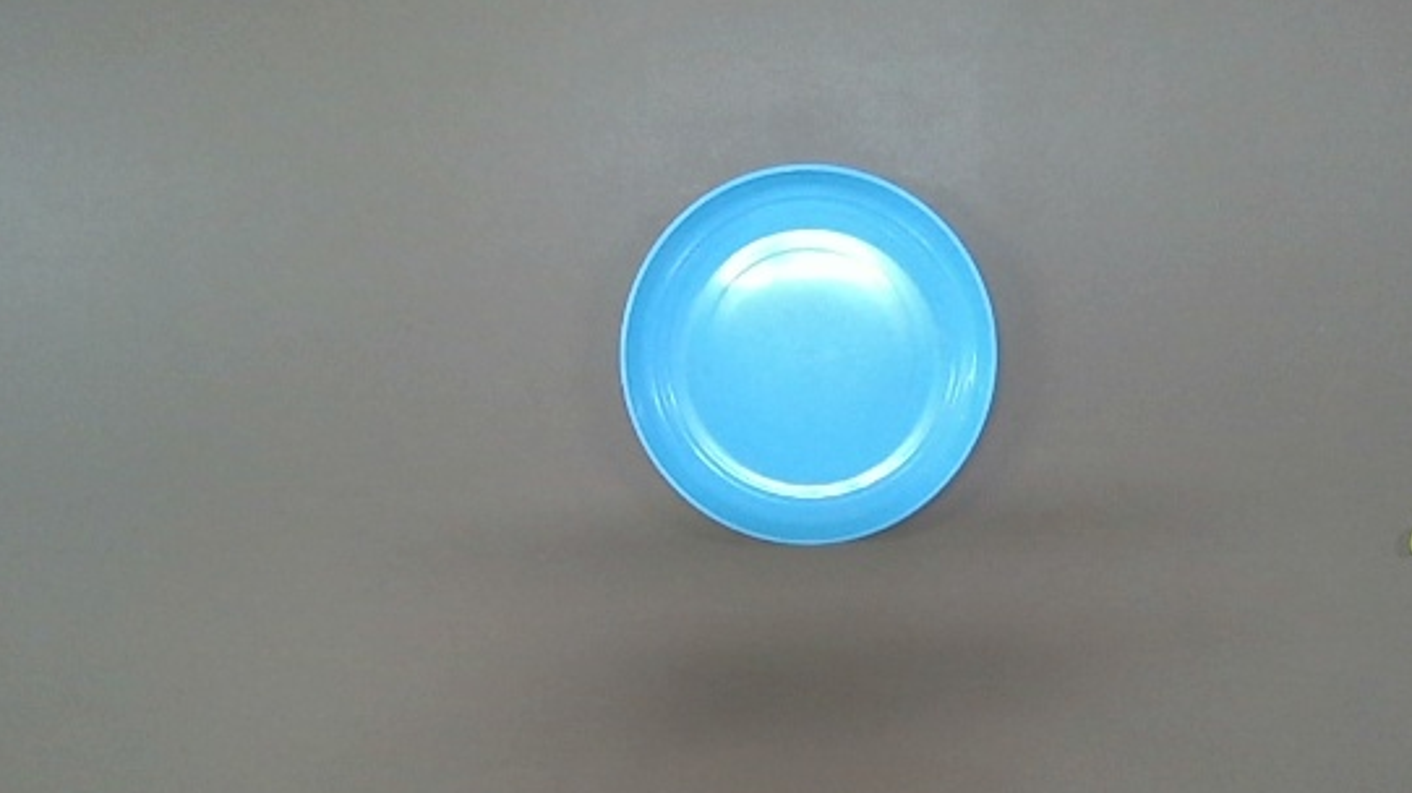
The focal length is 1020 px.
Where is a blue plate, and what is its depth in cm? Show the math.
Pixel: (810, 348)
Edges: (809, 165), (809, 543)
Apparent span = 543 − 165 = 378 px
Real span ≈ 19.7 cm
Depth = focal length × real span / apparent span = 1020 × 19.7 / 378 = 53.2 cm
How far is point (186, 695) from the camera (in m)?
0.621
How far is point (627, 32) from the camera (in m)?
0.521
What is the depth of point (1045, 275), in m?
0.536
